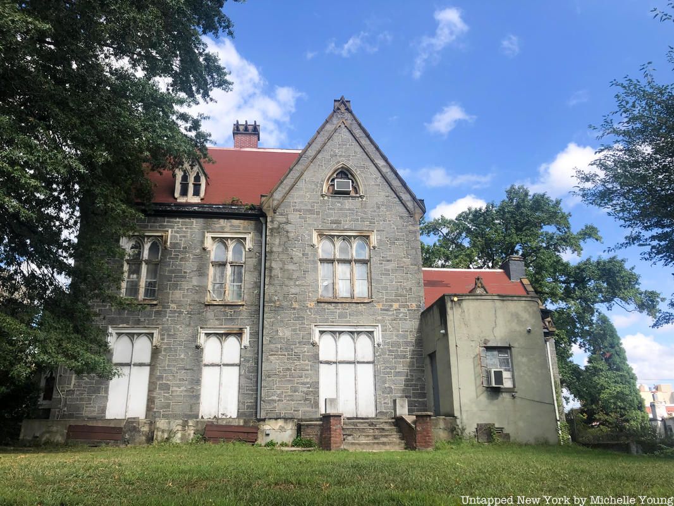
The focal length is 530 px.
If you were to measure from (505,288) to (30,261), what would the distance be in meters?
17.2

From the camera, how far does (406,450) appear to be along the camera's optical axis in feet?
44.8

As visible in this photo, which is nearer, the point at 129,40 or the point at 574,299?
the point at 129,40

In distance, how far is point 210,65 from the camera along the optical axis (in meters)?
17.2

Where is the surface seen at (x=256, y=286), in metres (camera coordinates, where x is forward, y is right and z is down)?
(18.42, -2.78, 1.15)

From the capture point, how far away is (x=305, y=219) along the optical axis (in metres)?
19.0

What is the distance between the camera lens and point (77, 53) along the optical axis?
13328 millimetres

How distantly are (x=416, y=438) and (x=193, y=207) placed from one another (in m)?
10.8

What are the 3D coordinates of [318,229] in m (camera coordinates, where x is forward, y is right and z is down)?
(18.98, -0.64, -0.84)

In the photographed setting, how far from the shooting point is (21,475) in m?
7.85

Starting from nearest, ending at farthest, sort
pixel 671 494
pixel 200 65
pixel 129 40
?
pixel 671 494, pixel 129 40, pixel 200 65

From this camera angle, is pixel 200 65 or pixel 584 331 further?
pixel 584 331

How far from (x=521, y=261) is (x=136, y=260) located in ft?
52.7

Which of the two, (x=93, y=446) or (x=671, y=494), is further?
(x=93, y=446)

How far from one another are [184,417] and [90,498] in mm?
10887

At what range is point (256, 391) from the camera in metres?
17.3

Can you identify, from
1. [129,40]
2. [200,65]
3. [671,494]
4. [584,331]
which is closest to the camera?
[671,494]

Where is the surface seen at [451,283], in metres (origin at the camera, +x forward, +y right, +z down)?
(22.06, 4.72, 1.27)

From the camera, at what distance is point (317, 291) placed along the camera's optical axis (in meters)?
18.3

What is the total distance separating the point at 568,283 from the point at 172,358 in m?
22.8

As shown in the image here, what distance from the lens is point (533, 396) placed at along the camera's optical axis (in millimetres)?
15938

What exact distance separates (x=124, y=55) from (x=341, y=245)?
9.11 m

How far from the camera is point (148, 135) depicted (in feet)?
47.4
